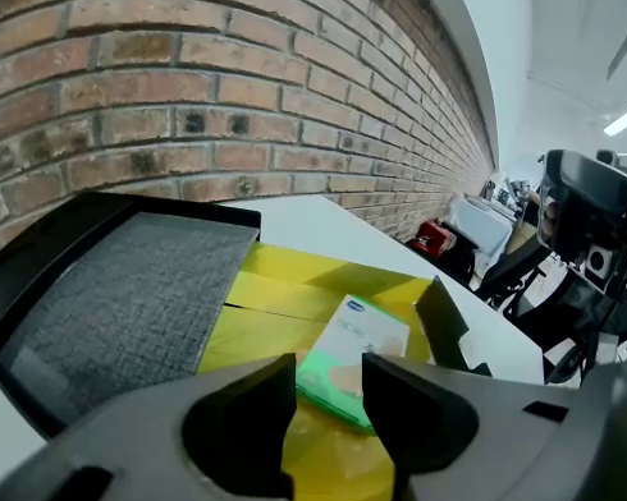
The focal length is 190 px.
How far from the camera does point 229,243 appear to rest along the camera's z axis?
0.166 metres

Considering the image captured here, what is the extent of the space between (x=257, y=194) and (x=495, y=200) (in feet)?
13.476

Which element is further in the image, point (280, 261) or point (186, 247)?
point (280, 261)

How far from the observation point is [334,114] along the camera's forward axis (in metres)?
0.411

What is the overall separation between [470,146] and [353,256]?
169.6 centimetres

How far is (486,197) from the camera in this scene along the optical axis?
106.44 inches

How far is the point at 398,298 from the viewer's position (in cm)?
22.2

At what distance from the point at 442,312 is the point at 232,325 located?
0.215 meters

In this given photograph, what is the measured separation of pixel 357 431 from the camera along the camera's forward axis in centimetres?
10.3

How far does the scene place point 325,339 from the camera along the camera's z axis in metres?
0.147

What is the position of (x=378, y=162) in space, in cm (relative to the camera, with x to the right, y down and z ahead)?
(21.7, -30.2, 61.3)

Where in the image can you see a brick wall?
(238, 65)

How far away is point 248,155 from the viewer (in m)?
0.352

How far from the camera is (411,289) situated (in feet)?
0.703

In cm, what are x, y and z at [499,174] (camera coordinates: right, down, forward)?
(330.6, -141.6, 251.0)

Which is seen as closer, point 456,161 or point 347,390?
point 347,390

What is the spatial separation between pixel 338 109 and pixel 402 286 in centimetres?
43.3

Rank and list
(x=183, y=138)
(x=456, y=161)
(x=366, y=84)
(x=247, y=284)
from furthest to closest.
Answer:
(x=456, y=161) → (x=366, y=84) → (x=183, y=138) → (x=247, y=284)
